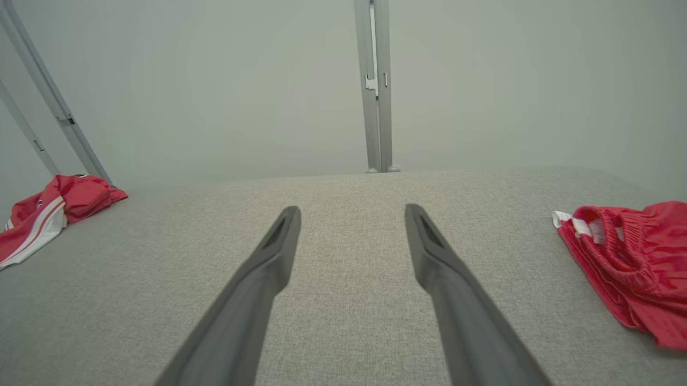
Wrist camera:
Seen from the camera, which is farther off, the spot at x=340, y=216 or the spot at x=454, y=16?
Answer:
spot at x=454, y=16
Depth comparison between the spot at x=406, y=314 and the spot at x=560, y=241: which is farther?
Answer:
spot at x=560, y=241
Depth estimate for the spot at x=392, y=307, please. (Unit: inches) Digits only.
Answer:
9.3
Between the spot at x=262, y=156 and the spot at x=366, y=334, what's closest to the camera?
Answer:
spot at x=366, y=334
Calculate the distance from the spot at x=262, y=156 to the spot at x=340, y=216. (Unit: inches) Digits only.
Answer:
21.7
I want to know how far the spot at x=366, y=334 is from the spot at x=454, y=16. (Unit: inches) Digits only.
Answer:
27.1
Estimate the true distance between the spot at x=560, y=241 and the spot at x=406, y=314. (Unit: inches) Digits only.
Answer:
7.8
